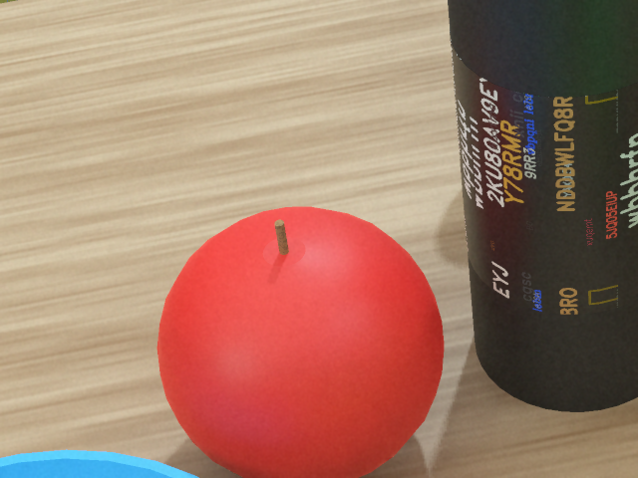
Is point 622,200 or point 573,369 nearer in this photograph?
point 622,200

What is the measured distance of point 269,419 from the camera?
1.496ft

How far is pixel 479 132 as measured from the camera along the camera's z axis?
45.6 centimetres

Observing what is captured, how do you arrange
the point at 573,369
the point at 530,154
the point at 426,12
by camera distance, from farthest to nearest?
the point at 426,12 > the point at 573,369 > the point at 530,154

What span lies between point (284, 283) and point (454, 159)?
6.02 inches

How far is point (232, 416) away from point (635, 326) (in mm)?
116

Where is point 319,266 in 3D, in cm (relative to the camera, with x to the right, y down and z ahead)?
(0.0, 0.7, 46.2)

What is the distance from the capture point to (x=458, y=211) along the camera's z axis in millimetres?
578

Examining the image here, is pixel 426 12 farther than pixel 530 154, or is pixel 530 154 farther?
pixel 426 12

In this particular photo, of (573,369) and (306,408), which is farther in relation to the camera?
(573,369)

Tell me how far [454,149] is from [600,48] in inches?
7.09

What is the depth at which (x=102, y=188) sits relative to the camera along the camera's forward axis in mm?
607

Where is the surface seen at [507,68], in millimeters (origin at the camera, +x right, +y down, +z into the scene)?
(46, -41, 432)

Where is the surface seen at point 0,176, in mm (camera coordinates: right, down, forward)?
(-110, -22, 617)

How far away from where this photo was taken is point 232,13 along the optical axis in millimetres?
673

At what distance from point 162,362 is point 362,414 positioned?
2.27 inches

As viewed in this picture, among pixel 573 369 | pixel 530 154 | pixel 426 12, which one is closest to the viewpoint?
pixel 530 154

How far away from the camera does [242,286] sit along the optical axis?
1.512 ft

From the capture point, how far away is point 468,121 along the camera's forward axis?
0.459 meters

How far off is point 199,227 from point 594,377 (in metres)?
0.151

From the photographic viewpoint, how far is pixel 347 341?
17.87 inches

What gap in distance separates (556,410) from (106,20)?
0.261 m

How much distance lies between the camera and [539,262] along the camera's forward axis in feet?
1.549
